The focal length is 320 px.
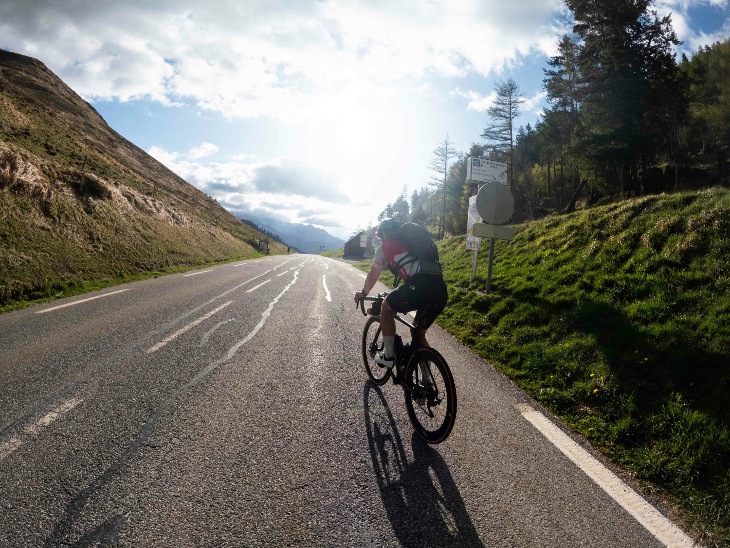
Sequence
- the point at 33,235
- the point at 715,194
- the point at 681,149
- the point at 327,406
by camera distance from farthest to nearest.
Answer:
the point at 681,149
the point at 33,235
the point at 715,194
the point at 327,406

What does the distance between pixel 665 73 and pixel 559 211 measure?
472 inches

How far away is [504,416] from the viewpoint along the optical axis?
3.73m

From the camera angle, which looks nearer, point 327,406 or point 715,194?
point 327,406

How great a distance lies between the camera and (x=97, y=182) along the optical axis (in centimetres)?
2064

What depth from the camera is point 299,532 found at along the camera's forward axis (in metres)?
2.06

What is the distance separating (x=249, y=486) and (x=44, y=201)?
19592 mm

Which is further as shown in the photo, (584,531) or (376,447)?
(376,447)

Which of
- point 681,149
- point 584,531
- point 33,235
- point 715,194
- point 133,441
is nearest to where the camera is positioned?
point 584,531

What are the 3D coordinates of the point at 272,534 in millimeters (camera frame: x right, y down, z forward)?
(-579, 1630, 2033)

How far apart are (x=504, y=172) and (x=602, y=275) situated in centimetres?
653

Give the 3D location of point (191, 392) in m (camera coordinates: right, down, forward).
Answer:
(-2.08, 1.43, 3.90)

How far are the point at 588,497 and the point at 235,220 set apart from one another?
82.4 meters

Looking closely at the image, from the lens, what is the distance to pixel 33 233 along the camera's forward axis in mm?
12906

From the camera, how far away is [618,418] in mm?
3559

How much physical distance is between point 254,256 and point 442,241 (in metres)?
29.8

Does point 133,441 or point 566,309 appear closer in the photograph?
point 133,441

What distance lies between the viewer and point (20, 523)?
2014 mm

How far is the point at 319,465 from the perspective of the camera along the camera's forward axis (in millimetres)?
2719

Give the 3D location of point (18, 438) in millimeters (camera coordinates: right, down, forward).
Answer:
(-3077, 1456, 2881)

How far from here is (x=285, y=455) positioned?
9.25 ft

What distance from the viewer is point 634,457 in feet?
9.78

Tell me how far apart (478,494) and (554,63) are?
3678 centimetres
